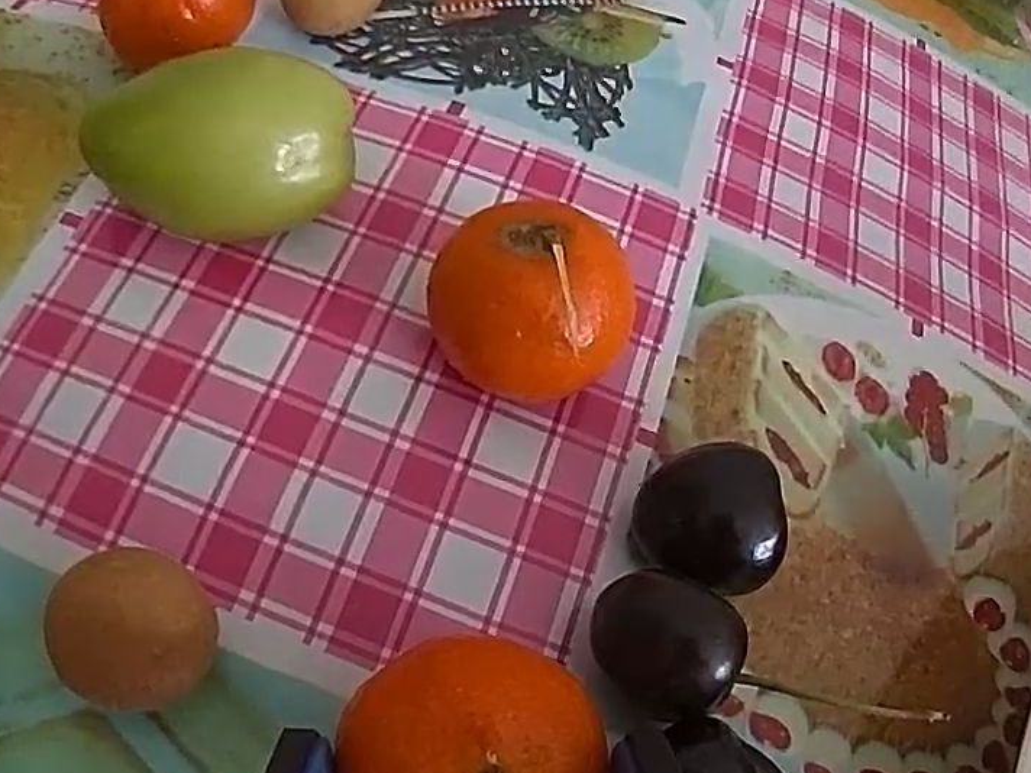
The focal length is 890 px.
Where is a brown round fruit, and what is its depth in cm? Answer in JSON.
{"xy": [126, 618], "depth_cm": 12.4}
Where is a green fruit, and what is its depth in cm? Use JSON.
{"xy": [230, 141], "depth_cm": 14.5}
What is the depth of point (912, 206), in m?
0.213
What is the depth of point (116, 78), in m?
0.183
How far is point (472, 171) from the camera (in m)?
0.187
